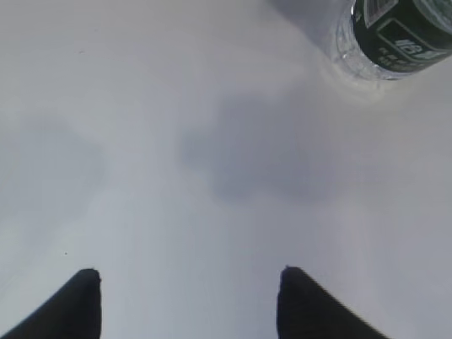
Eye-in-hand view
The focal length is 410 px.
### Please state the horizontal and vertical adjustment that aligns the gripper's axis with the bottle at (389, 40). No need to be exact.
10 cm right / 7 cm up

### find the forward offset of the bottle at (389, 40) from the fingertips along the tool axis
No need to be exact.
approx. 13 cm

